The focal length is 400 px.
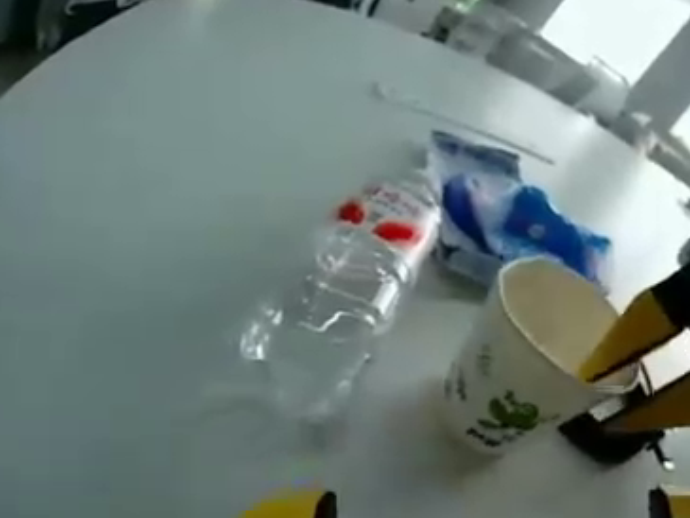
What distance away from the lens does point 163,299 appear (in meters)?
0.189

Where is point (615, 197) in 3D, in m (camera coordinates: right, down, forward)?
(0.445, -0.123, 0.567)

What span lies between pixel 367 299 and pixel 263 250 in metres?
0.095

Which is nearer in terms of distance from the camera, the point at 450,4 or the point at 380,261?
the point at 380,261

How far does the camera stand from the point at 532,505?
6.02 inches

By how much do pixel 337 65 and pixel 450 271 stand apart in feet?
1.257

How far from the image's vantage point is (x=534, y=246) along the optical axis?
28.8 centimetres

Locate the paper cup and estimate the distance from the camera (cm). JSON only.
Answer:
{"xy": [518, 365], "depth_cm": 12.7}

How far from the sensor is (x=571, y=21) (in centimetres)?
318.4

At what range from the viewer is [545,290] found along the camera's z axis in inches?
6.40

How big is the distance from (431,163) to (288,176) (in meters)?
0.134

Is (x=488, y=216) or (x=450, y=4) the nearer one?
(x=488, y=216)

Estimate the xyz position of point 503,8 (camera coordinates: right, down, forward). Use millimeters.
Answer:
(1641, -3268, 4114)

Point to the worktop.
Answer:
[65,237]

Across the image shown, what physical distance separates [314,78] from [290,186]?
0.236 meters

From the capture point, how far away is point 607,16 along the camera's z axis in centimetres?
273.8

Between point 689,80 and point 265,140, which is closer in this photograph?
point 265,140

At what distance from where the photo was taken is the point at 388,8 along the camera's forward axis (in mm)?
2646

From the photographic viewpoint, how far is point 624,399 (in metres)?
0.216
